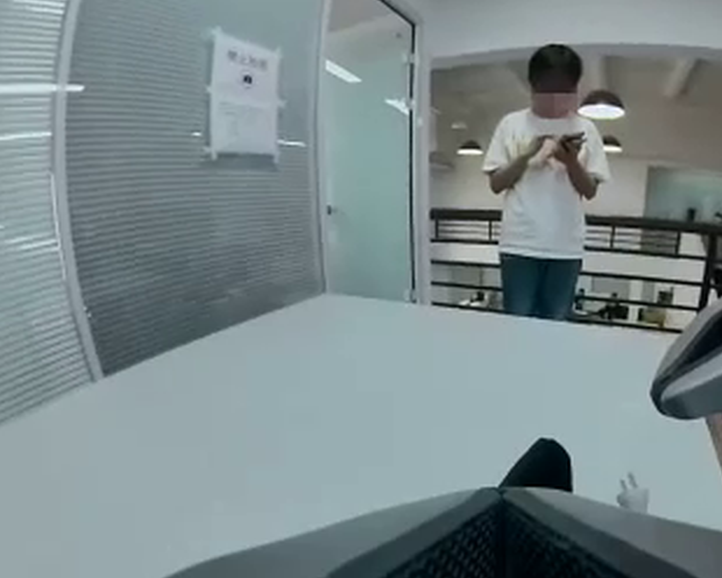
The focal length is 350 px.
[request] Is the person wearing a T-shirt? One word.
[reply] Yes
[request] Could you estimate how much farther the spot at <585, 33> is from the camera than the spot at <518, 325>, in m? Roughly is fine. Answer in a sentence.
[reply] Relative to the spot at <518, 325>, the spot at <585, 33> is further back by 0.9 m.
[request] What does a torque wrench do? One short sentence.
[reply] It tightens a bolt or nut to a set torque.
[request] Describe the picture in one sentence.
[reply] A person stands looking at a handheld device beyond a large pale table, with a glass wall and door on the left and a dark railing and hanging lamps behind.
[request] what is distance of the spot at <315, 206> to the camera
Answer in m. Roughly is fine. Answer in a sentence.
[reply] The camera sees the spot at <315, 206> at a depth of 1.8 m.
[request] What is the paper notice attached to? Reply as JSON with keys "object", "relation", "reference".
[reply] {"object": "paper notice", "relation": "on", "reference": "glass wall with blinds"}
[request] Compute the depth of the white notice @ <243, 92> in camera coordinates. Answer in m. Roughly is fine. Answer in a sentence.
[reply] Relative to the camera, the white notice @ <243, 92> sits at a depth of 1.4 m.
